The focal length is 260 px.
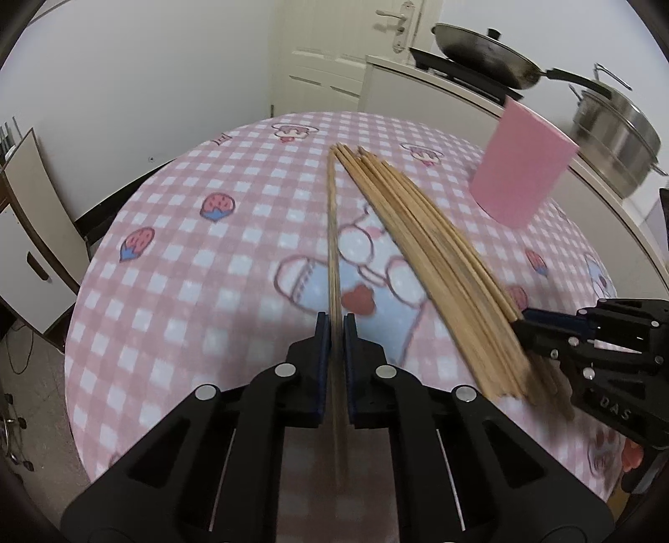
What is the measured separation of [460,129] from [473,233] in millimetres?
374

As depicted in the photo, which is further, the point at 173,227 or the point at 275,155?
the point at 275,155

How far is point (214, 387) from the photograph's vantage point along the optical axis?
0.07 metres

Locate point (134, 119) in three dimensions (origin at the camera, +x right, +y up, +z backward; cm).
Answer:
(-100.4, 68.8, -84.6)

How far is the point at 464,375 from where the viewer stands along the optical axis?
11.8 centimetres

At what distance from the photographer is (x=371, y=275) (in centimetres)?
15.2

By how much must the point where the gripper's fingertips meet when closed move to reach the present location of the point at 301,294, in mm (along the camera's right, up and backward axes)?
(-19, 15, -7)

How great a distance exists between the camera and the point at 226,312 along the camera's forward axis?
0.405 feet

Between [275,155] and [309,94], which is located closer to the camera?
[275,155]

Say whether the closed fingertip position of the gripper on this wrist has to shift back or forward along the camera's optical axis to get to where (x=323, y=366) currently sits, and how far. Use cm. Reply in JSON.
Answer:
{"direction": "back", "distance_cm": 4.7}

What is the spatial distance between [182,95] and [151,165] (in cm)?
41.9

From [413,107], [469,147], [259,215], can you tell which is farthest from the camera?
[413,107]

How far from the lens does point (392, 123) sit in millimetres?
322

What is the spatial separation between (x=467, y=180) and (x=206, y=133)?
151.5 cm

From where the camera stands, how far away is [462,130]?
1.443ft

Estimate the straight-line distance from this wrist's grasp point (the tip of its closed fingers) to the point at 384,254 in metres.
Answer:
0.06

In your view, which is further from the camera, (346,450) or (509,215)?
(509,215)

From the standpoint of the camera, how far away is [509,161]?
0.18m

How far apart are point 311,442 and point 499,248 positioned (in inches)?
7.79

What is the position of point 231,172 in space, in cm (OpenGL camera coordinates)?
(-8.9, 7.2, -19.8)

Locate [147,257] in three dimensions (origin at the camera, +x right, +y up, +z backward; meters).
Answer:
(-0.121, 0.000, -0.134)

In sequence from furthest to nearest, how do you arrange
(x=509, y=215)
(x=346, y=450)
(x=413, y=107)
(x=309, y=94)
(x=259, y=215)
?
(x=309, y=94) > (x=413, y=107) > (x=509, y=215) > (x=259, y=215) > (x=346, y=450)

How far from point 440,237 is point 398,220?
0.111 feet

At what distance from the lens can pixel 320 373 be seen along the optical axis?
0.08 meters

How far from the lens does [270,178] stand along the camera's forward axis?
0.20 meters

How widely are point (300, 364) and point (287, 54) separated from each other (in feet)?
5.13

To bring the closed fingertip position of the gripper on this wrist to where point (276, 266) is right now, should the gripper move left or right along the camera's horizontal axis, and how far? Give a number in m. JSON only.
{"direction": "left", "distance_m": 0.034}
